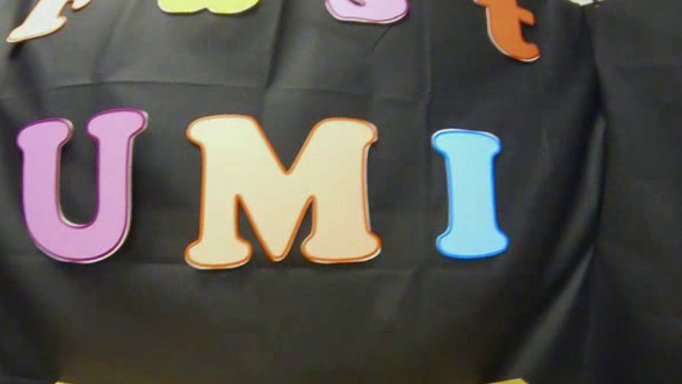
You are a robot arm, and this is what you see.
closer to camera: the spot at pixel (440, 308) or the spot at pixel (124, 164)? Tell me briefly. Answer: The spot at pixel (124, 164) is closer.
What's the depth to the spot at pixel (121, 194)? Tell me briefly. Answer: Roughly 58.8 centimetres from the viewpoint.
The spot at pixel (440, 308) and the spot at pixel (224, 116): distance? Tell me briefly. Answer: approx 60.1 centimetres
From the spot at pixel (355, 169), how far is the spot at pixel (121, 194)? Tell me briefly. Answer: approx 43.6 centimetres
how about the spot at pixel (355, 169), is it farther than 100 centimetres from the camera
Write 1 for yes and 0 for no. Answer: 0
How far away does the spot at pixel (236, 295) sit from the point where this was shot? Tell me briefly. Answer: I'd say 63.3 centimetres.
